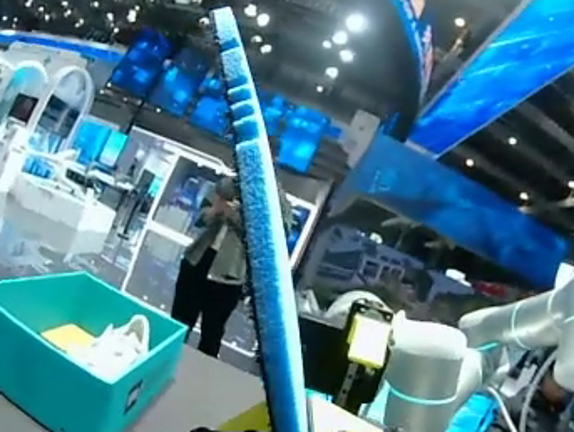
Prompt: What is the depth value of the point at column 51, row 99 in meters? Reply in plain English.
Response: 4.70m.

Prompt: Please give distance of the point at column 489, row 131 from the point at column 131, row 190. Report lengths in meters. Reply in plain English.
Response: They're about 5.95m apart.

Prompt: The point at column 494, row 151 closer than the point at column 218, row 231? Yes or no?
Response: no

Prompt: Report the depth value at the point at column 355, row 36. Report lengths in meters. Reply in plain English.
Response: Looks like 4.79m.

